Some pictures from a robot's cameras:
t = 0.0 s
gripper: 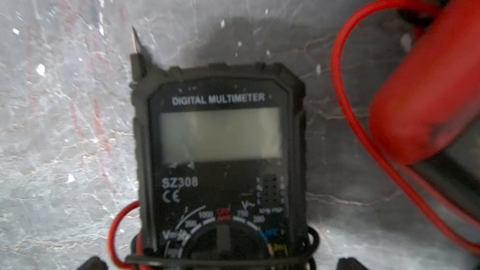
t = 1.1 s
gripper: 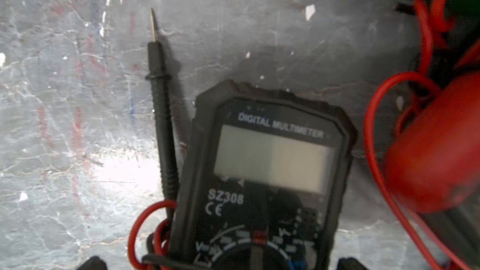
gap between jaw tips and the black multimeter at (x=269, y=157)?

46 mm.

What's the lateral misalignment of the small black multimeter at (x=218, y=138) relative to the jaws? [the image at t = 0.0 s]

4 mm left.

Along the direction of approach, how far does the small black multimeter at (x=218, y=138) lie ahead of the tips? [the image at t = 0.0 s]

13 mm.

